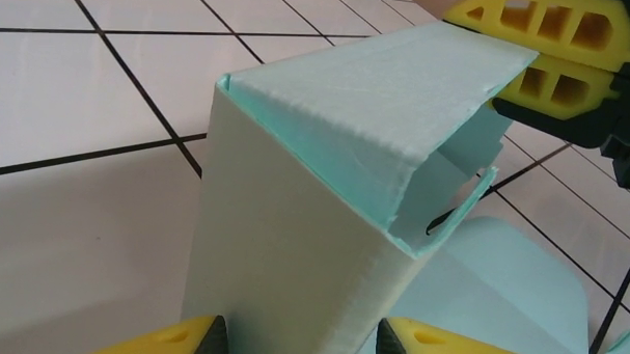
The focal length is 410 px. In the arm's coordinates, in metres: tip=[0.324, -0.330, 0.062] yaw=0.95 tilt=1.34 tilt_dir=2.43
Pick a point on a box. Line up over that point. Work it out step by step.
Box: pixel (308, 245)
Spot straight below the gripper: (302, 335)
Offset right in the picture: about -0.012 m
Offset up in the picture: about -0.004 m
Picture right, in the arm's axes = (cos(yaw), sin(yaw)) = (cos(0.95), sin(0.95)) = (0.582, 0.813)
Picture up, in the arm's axes = (-sin(yaw), cos(yaw)) = (-0.813, 0.582)
Move = offset right * picture right + offset up * picture up = -0.012 * (0.582, 0.813) + (-0.004) * (-0.813, 0.582) = (-0.004, -0.012) m
Target = tip + move = (0.324, -0.330) + (-0.004, -0.012) = (0.320, -0.342) m
Distance to move = sqrt((-0.004)^2 + (-0.012)^2) = 0.013 m
Lined up to begin with (within 0.02 m)? 0.013 < 0.02, so yes
